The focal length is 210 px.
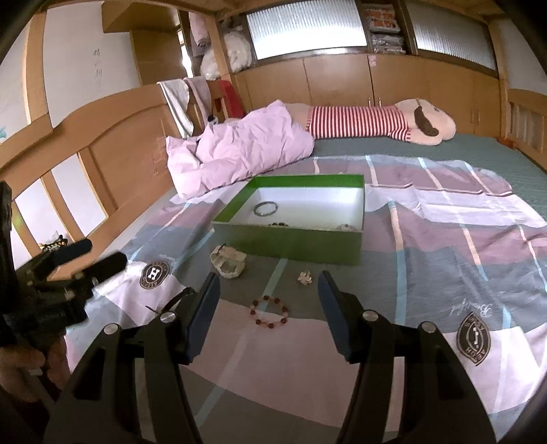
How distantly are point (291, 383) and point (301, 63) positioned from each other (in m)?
1.361

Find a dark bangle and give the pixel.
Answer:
(265, 208)

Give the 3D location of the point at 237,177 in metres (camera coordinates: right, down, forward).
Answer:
(-0.111, -0.150, 0.683)

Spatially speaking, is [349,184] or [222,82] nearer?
[349,184]

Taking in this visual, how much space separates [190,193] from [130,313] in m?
0.445

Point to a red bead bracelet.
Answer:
(269, 313)

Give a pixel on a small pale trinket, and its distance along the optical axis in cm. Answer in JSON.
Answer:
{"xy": [305, 277], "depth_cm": 31.4}

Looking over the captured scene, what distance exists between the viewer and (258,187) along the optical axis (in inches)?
21.38

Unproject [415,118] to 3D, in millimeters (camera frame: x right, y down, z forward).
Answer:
(682, -488, 725)

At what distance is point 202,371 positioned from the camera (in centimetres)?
22.1

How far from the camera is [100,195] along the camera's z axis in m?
0.470

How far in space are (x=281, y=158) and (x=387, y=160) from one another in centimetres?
37.4

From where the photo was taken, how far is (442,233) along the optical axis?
306 millimetres

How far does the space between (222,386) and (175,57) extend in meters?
3.041

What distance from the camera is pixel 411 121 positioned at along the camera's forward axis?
29.20 inches

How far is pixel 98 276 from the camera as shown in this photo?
0.110 m

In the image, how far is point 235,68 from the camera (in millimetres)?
1055

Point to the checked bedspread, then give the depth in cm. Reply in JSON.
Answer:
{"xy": [444, 239], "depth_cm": 29.2}

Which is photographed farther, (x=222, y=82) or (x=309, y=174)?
(x=222, y=82)

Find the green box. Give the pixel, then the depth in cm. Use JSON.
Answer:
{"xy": [291, 244], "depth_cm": 34.5}

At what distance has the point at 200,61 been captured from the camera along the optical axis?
1112mm

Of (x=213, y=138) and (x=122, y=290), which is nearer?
(x=122, y=290)
